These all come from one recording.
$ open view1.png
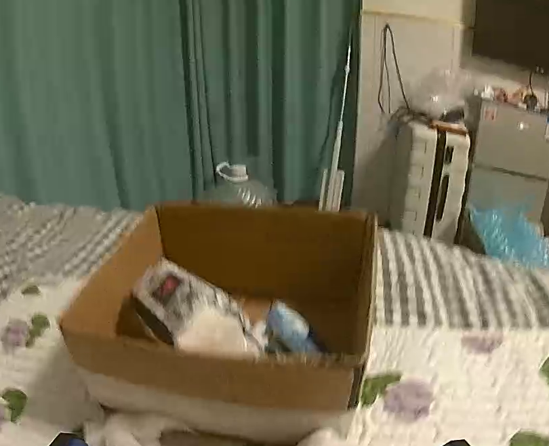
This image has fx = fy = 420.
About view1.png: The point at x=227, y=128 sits 2202 mm from the camera.
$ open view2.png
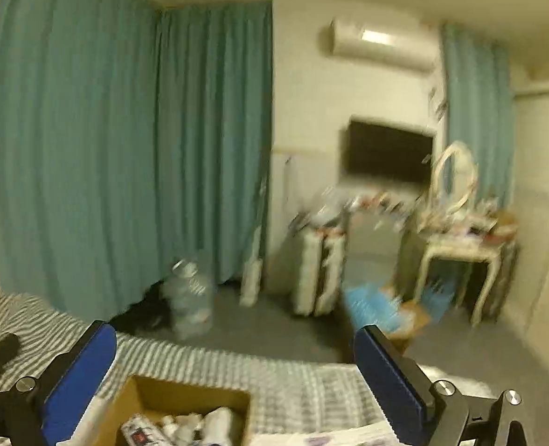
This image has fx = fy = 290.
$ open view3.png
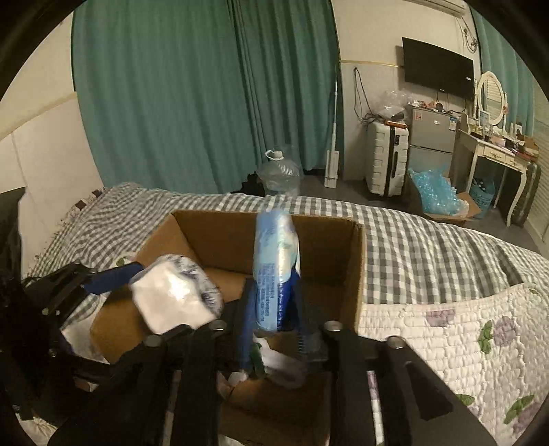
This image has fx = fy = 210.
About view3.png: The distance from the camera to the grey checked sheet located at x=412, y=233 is 283 mm.
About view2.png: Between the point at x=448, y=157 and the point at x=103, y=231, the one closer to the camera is the point at x=103, y=231.
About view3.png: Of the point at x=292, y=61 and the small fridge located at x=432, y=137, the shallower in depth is the small fridge located at x=432, y=137.
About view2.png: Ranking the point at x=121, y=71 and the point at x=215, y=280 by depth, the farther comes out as the point at x=215, y=280.
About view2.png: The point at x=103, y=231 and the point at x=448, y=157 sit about 2440 mm from each other.
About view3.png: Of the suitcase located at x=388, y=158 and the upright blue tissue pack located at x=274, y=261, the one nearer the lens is the upright blue tissue pack.
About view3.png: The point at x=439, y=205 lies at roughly 968 mm from the camera.
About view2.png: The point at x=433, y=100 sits 1879 mm from the camera.
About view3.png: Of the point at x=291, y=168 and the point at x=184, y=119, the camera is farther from the point at x=291, y=168.
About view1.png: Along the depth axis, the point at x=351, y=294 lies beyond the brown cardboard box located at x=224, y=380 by 168 mm.
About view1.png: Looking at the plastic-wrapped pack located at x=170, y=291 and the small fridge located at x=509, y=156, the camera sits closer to the plastic-wrapped pack.
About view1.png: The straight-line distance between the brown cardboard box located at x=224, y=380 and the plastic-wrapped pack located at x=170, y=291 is 84 mm.
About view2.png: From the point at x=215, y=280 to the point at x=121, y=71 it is 1714 mm.
